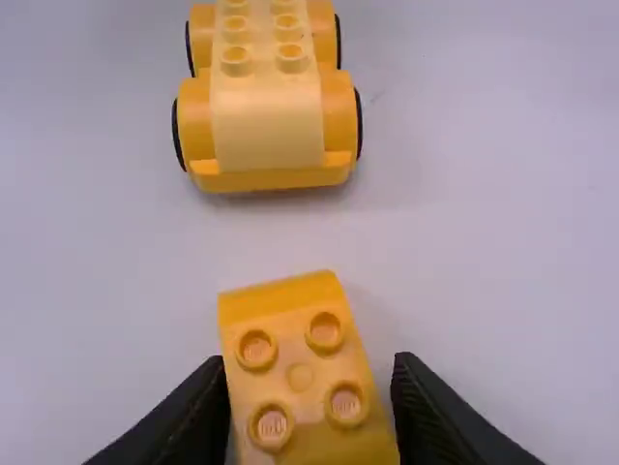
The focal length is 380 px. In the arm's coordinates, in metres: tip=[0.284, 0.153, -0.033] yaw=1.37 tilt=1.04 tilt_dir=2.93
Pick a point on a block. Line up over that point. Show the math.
Block: at (301, 379)
Spot straight below the gripper: (313, 376)
Offset right in the image ≈ -0.003 m
Offset up in the image ≈ -0.003 m
Image right, in the arm's axes = (cos(yaw), sin(yaw)) = (cos(1.37), sin(1.37)) = (0.199, 0.980)
Image up, in the arm's axes = (-sin(yaw), cos(yaw)) = (-0.980, 0.199)
Move = offset right * image right + offset up * image up = -0.003 * (0.199, 0.980) + (-0.003) * (-0.980, 0.199) = (0.002, -0.004) m
New position = tip + move = (0.284, 0.153) + (0.002, -0.004) = (0.286, 0.149) m
Distance to move = sqrt(0.002^2 + (-0.004)^2) = 0.004 m
Lined up before the move (within 0.02 m)? 0.004 < 0.02, so yes
